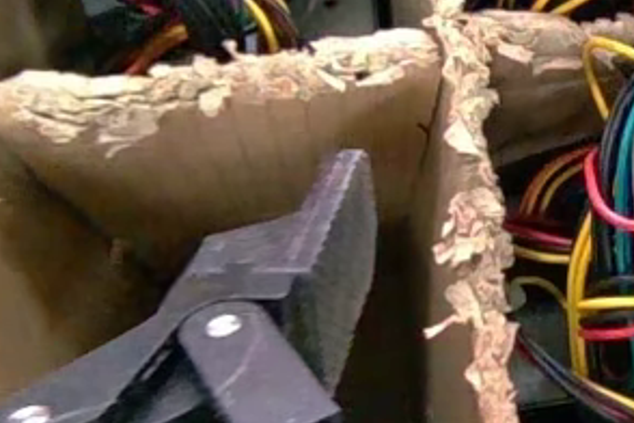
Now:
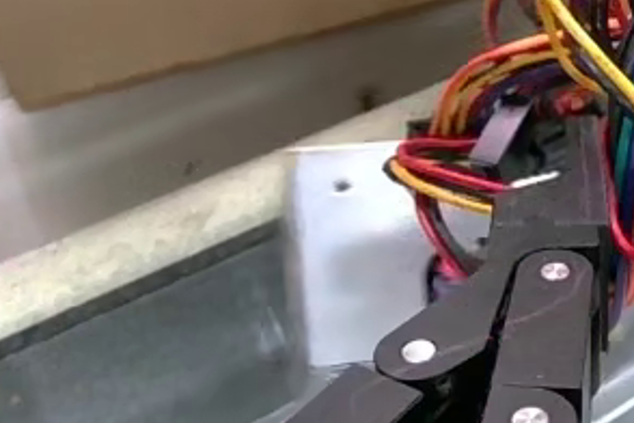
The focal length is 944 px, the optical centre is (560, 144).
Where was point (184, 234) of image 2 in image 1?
out of view
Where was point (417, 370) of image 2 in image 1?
on the gripper
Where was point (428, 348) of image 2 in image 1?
on the gripper
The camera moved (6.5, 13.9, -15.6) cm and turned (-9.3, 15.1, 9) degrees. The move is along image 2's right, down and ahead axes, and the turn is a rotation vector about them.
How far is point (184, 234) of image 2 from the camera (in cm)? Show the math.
In image 1: out of view, so can't triangulate
Depth: about 37.2 cm
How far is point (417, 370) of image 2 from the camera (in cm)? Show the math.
In image 1: it moves with the camera, so can't triangulate
Depth: about 9.7 cm
